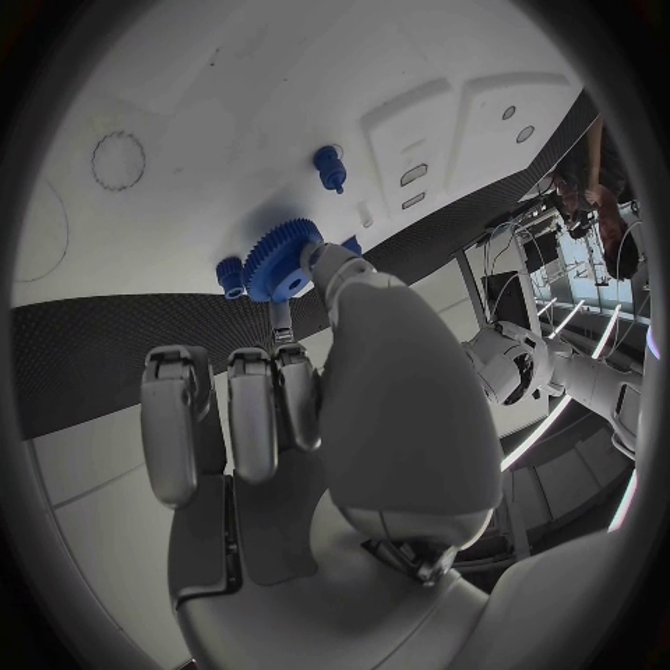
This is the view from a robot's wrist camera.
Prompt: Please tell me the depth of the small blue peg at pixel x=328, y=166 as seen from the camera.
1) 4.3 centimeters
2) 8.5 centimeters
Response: 2) 8.5 centimeters

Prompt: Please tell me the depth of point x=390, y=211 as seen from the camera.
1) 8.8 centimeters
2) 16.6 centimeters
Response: 2) 16.6 centimeters

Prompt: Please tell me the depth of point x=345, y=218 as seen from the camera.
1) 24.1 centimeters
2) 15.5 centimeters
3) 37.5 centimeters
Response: 2) 15.5 centimeters

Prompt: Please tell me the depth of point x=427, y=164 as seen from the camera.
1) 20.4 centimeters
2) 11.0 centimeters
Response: 2) 11.0 centimeters

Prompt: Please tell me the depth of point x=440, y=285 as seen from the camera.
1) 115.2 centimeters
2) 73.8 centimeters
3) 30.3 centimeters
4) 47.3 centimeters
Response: 1) 115.2 centimeters

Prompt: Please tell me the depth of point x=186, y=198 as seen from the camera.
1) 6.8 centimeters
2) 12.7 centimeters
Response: 1) 6.8 centimeters

